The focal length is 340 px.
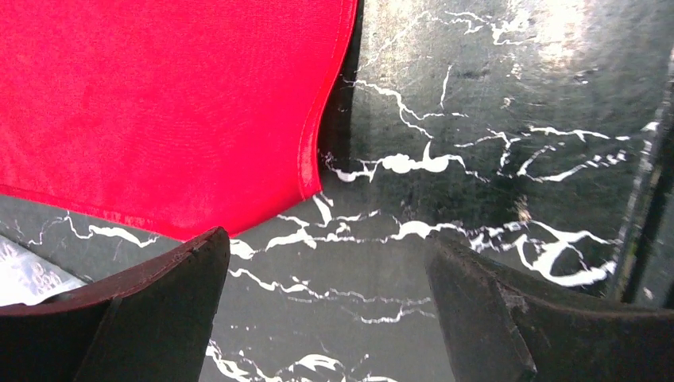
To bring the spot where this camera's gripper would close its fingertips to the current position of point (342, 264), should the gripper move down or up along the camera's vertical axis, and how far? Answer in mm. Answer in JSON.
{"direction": "down", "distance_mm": 20}

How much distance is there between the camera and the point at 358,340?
0.199 metres

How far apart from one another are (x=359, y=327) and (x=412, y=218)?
7.6cm

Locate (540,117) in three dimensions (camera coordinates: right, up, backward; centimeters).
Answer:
(8.1, 3.0, -13.2)

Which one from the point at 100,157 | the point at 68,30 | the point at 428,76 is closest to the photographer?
the point at 428,76

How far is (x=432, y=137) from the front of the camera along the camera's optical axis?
0.148 meters

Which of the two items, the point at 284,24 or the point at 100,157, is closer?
the point at 284,24

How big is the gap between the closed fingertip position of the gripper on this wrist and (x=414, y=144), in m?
0.056

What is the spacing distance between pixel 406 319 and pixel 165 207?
15.9 centimetres

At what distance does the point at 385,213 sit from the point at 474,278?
0.073 metres

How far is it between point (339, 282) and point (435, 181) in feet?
0.253

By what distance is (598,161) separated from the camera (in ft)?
0.426

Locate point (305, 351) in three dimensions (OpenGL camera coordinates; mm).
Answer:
(-16, -99, -217)

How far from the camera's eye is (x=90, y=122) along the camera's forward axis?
21.3cm

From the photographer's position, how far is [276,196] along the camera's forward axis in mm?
184

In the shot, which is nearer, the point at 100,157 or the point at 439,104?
the point at 439,104

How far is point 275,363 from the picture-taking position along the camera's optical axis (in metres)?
0.230

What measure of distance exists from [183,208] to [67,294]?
13.7cm

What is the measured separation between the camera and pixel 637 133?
0.123 m

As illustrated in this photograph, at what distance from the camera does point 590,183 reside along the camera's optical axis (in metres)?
0.133

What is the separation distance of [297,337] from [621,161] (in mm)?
187

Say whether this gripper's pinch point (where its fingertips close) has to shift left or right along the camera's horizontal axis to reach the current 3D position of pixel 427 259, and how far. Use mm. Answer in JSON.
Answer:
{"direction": "right", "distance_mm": 43}

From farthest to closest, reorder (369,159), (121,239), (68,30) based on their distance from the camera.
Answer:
1. (121,239)
2. (68,30)
3. (369,159)

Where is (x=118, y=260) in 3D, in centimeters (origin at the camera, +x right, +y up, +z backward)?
(-15.6, -4.9, -25.1)

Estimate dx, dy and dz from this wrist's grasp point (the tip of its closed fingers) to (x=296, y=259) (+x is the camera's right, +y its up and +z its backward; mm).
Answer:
(-17, -19, -46)

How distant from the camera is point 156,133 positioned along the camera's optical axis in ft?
0.649

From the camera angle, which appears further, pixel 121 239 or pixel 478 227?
pixel 121 239
